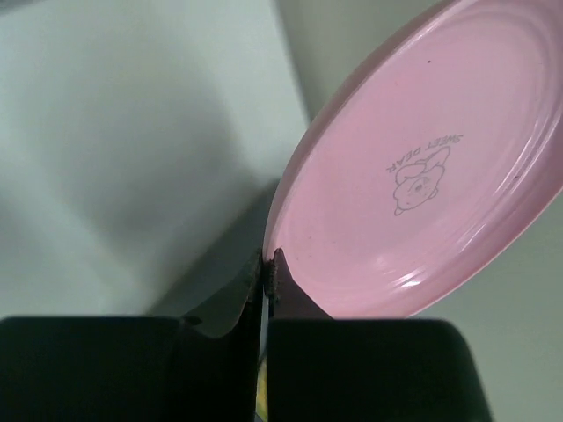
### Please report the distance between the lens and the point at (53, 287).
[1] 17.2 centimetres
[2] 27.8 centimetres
[2]

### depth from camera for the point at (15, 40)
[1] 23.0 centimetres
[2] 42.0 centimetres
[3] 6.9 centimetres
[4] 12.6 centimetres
[1]

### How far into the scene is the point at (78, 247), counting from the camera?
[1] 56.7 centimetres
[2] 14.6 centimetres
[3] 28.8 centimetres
[3]

